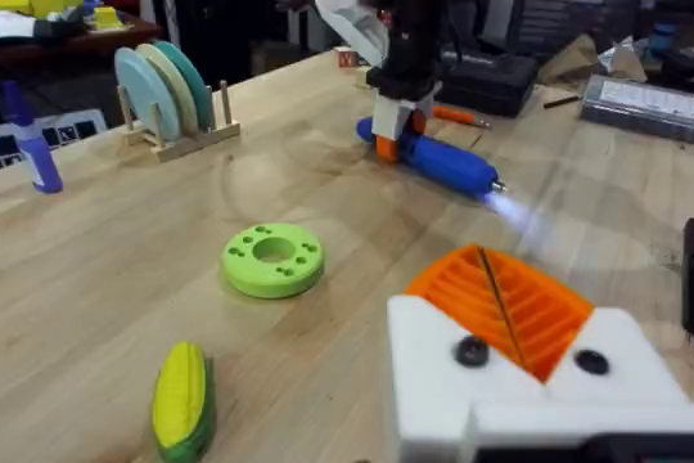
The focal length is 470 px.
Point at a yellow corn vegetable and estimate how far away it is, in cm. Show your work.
Pixel: (181, 395)
Endpoints: (152, 401), (213, 401)
Size in pixels = 213 - 152 = 61 px
True size ≈ 3.6 cm
Depth = focal length × true size / size in pixels = 470 × 3.6 / 61 = 27.7 cm
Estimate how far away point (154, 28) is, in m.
1.458
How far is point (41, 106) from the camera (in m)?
1.365
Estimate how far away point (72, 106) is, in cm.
143.1
